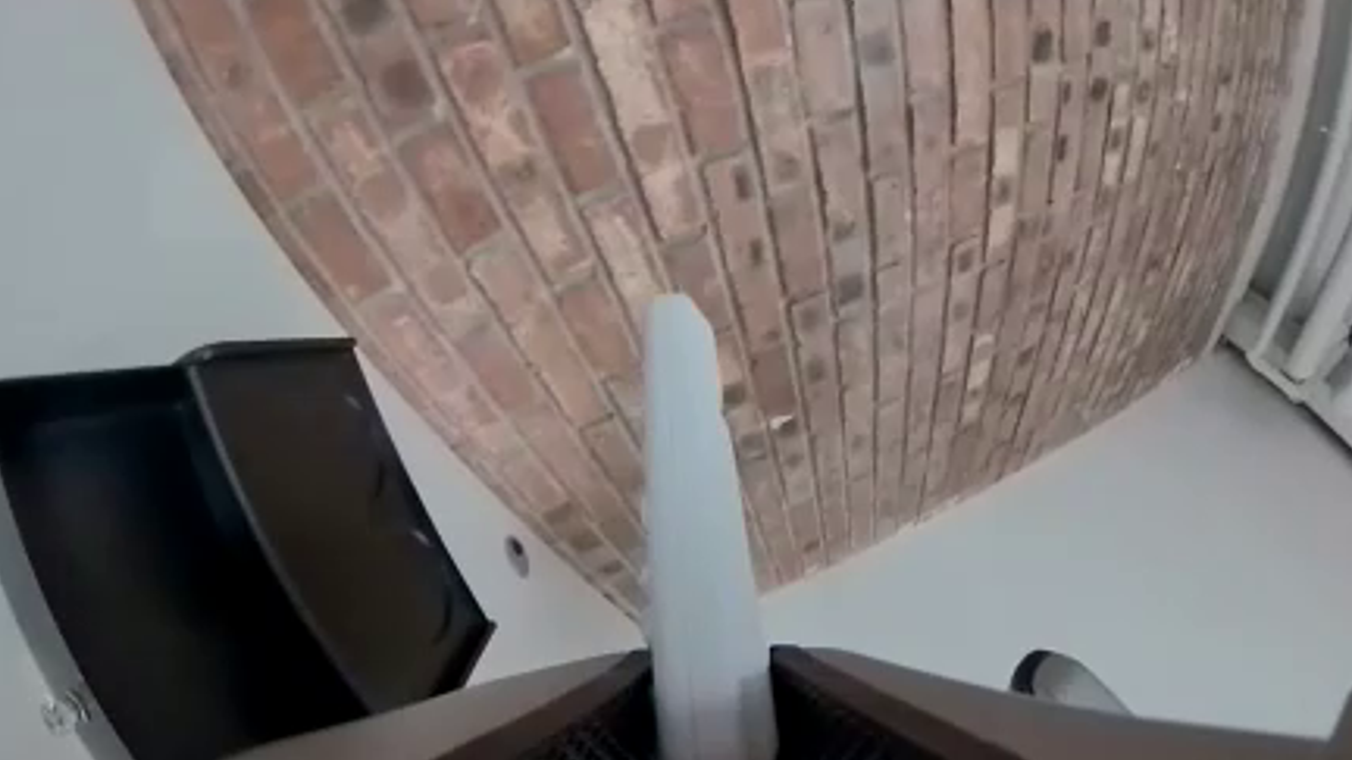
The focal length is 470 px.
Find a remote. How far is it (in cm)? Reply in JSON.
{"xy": [693, 545], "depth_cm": 10.0}
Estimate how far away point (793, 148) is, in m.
0.414
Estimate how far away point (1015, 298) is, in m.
0.645
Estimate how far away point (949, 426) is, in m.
0.814
